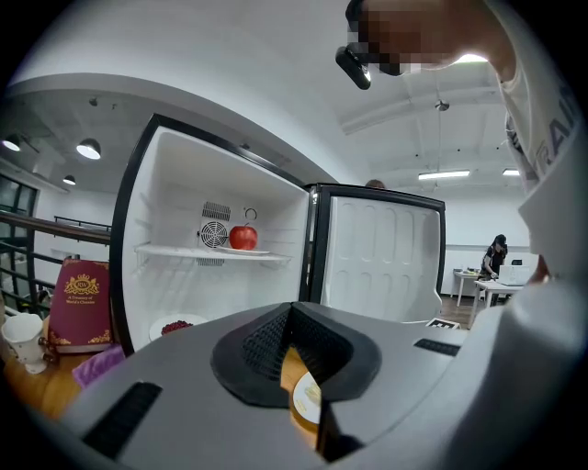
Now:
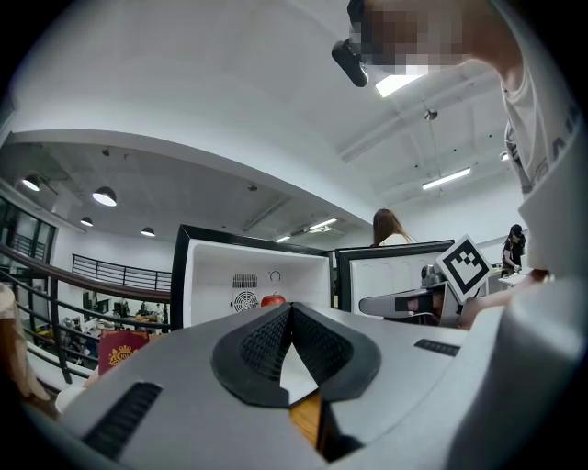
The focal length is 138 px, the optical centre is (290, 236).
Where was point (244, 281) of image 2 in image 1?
[216, 211]
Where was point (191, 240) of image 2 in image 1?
[159, 128]
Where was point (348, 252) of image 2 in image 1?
[331, 187]
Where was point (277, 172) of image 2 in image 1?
[271, 127]
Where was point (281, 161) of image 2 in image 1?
[278, 117]
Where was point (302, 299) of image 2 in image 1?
[276, 239]
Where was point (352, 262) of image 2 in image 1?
[333, 199]
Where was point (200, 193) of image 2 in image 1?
hidden
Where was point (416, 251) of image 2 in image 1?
[404, 201]
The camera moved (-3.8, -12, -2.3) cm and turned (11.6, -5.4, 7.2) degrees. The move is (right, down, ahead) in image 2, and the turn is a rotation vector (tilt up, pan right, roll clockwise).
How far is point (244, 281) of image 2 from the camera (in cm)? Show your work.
In image 1: (216, 211)
Lens distortion: too large to triangulate
Depth by eye ~ 44.8 cm
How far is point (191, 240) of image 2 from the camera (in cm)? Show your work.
In image 1: (159, 128)
Lens distortion: too large to triangulate
Depth by eye ~ 20.5 cm
